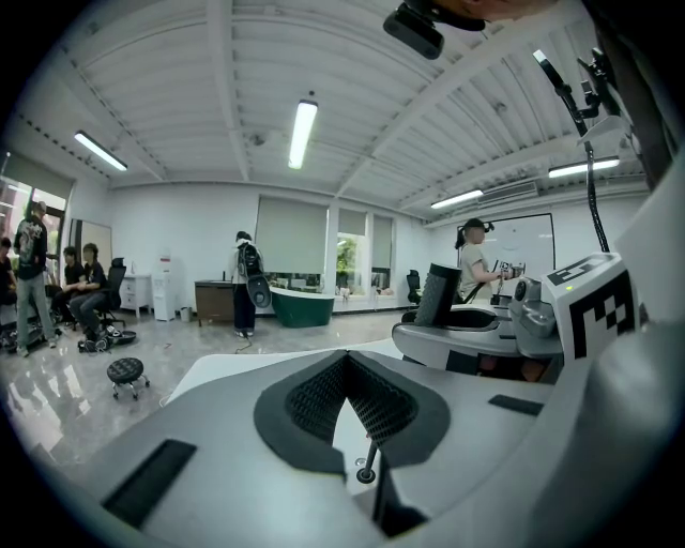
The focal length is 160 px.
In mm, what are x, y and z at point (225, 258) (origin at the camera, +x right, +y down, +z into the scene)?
(-2385, -258, 2786)

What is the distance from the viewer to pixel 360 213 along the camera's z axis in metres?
3.953

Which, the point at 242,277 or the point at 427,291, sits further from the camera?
the point at 242,277

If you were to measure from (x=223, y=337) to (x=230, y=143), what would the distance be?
2.924 metres

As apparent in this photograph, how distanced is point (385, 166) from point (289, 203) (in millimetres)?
2132

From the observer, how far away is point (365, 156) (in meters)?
2.016

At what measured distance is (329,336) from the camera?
2.471 m

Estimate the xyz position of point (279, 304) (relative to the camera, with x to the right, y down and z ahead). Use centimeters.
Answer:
(-112.2, 57.1, 264.0)

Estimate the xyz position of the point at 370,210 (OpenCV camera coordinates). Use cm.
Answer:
(66.9, -159.4, 402.9)

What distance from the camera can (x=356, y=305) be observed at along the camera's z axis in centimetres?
388.5

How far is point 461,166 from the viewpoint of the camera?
7.038 ft

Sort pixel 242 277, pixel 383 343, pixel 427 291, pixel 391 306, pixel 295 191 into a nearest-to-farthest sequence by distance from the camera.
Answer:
pixel 427 291, pixel 383 343, pixel 242 277, pixel 295 191, pixel 391 306

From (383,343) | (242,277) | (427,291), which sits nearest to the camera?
(427,291)

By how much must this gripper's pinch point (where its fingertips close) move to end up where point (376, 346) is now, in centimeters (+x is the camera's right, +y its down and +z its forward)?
(19.3, 43.2, 87.0)

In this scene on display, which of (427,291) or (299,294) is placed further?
(299,294)

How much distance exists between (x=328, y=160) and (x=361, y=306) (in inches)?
127.31

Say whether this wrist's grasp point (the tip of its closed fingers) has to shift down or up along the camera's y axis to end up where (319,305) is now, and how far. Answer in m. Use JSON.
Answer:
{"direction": "down", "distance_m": 0.560}

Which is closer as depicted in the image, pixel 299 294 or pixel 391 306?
pixel 299 294

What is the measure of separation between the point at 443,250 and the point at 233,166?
5.597 metres

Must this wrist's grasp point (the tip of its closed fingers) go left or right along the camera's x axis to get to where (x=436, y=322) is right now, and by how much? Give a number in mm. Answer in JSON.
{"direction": "right", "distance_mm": 77}

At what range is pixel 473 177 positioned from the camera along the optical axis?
213.0 centimetres

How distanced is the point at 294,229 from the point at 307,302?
1.660 meters

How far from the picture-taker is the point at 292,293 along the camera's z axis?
2.781 meters

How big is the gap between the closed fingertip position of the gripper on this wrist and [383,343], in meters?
1.046

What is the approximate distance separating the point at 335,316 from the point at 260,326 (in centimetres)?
165.0

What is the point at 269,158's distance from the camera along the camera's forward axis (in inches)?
91.10

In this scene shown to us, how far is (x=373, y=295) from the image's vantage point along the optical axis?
4089 millimetres
